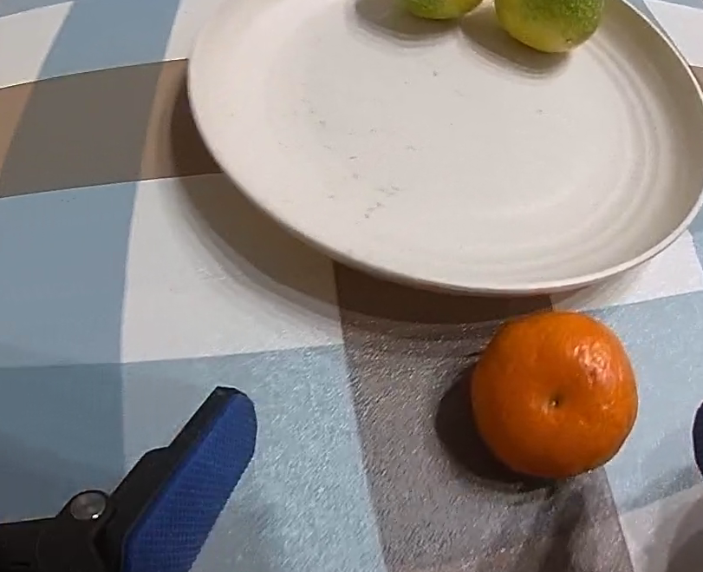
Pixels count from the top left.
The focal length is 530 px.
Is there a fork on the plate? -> No, there is no fork visible on the plate.
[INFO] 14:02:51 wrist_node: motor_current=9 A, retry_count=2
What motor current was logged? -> The logged motor current was 9 A.
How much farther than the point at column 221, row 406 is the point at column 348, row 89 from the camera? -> The gap is 0.088 m.
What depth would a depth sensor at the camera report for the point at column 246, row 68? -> The depth is 0.190 m.
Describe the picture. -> A gripper is over a checked tablecloth with an orange citrus fruit beside a pale plate that holds green fruits.
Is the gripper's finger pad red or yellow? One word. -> Blue
